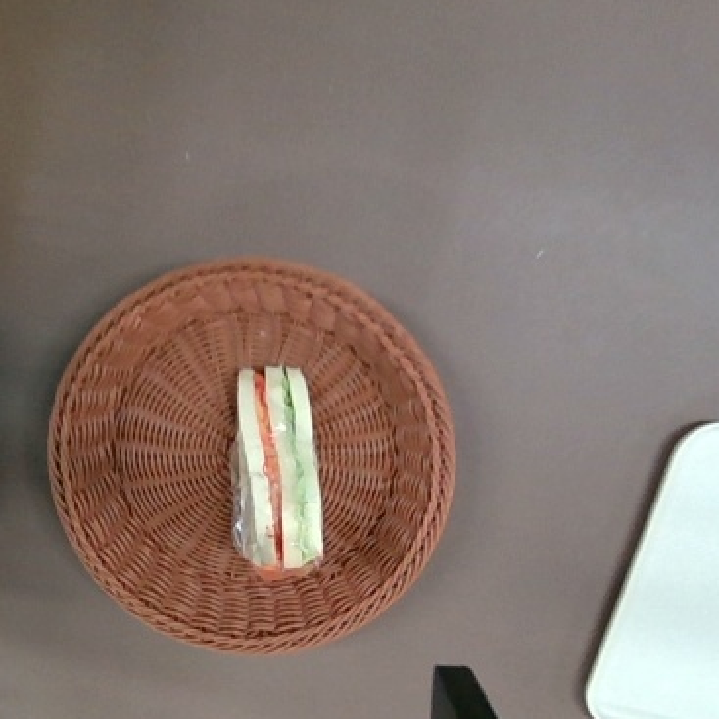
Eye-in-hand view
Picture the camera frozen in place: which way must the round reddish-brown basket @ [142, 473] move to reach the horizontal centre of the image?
right

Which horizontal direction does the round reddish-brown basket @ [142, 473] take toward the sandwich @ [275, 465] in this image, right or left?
right

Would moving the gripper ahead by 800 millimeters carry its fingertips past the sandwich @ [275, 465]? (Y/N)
Y

